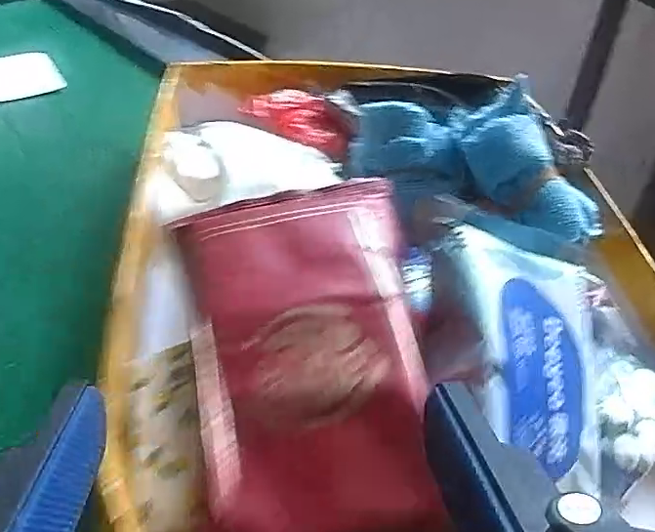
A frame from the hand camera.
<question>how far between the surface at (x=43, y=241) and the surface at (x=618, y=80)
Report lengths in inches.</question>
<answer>33.0 inches.</answer>
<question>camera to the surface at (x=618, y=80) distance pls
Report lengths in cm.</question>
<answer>81.0 centimeters.</answer>
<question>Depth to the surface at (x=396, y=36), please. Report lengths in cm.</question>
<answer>112.5 centimeters.</answer>
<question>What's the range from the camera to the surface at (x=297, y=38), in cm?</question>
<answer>132.4 centimeters.</answer>
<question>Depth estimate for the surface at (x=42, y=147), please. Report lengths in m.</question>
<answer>0.341 meters.</answer>
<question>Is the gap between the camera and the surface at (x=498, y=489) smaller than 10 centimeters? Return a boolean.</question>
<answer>True</answer>
